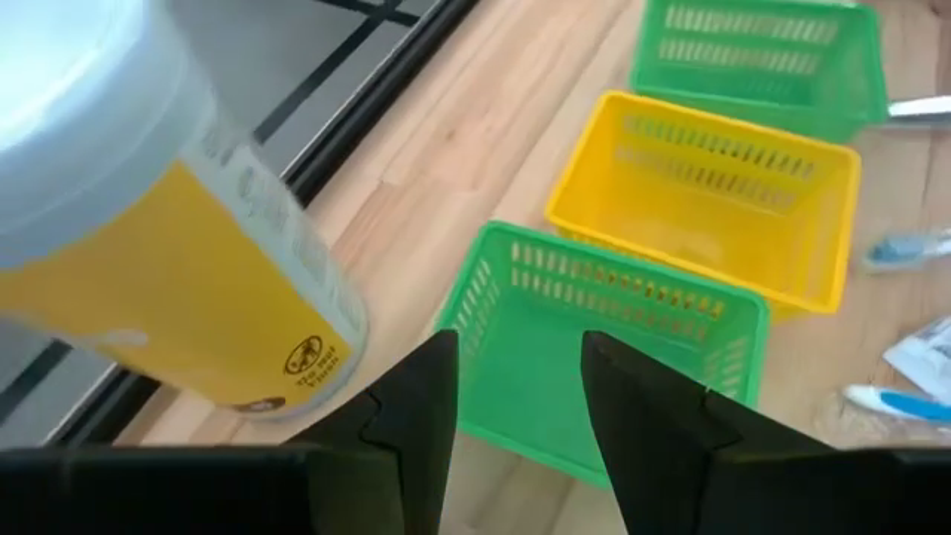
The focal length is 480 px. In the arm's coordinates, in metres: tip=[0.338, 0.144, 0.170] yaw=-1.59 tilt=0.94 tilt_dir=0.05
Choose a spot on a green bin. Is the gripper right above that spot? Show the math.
Green bin: pixel (546, 289)
Going straight down, the gripper lands at: (532, 488)
Error right in the picture ≈ 0.015 m
Error up in the picture ≈ 0.109 m
Picture right, in the arm's axes = (cos(yaw), sin(yaw)) = (cos(-1.59), sin(-1.59)) = (-0.019, -1.000)
Picture up, in the arm's axes = (-sin(yaw), cos(yaw)) = (1.000, -0.019)
Move = error right × picture right + error up × picture up = 0.015 × (-0.019, -1.000) + 0.109 × (1.000, -0.019) = (0.109, -0.017) m
New position = tip + move = (0.338, 0.144) + (0.109, -0.017) = (0.447, 0.127) m
Length of the move = √(0.109² + (-0.017)²) = 0.110 m
Lined up (within 0.02 m)? 0.110 ≥ 0.02, so no
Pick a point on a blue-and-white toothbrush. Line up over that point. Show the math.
Blue-and-white toothbrush: pixel (899, 403)
Going straight down, the gripper lands at: (532, 488)
Error right in the picture ≈ 0.199 m
Error up in the picture ≈ 0.038 m
Picture right, in the arm's axes = (cos(yaw), sin(yaw)) = (cos(-1.59), sin(-1.59)) = (-0.019, -1.000)
Picture up, in the arm's axes = (-sin(yaw), cos(yaw)) = (1.000, -0.019)
Move = error right × picture right + error up × picture up = 0.199 × (-0.019, -1.000) + 0.038 × (1.000, -0.019) = (0.034, -0.200) m
New position = tip + move = (0.338, 0.144) + (0.034, -0.200) = (0.372, -0.056) m
Length of the move = √(0.034² + (-0.200)²) = 0.203 m
Lined up to begin with (within 0.02 m)? 0.203 ≥ 0.02, so no
